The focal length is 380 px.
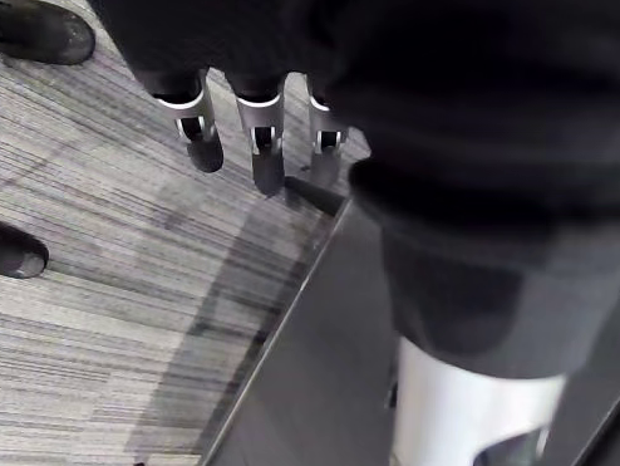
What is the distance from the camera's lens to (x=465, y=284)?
0.057 meters

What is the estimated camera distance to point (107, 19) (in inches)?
2.87

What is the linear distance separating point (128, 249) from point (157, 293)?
0.308 ft

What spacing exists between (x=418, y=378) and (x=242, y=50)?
7.5 cm

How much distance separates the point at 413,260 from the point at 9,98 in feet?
1.940

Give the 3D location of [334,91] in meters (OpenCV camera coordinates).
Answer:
(0.004, -0.024, 0.065)

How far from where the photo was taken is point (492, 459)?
7.4cm

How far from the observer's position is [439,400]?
0.241 ft

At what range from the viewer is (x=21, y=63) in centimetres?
46.8

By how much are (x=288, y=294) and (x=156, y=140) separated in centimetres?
38.6

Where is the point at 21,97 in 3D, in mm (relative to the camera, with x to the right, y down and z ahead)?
(-360, -170, 480)

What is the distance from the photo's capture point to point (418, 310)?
0.069m

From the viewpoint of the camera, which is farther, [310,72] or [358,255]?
[358,255]

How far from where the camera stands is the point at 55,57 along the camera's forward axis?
0.463 m

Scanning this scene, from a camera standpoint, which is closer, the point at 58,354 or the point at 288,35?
the point at 288,35

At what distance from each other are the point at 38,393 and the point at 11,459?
13.2 cm

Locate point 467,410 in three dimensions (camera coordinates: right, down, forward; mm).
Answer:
(30, 34, 72)

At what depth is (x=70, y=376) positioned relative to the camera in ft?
2.088

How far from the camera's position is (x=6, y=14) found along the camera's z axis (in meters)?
0.420

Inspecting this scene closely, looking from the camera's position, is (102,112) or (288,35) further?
(102,112)

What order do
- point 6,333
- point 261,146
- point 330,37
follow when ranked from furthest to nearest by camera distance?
point 6,333, point 261,146, point 330,37

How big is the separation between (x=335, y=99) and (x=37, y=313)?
67.5 centimetres

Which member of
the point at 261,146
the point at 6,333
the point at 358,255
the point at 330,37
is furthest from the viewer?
the point at 6,333
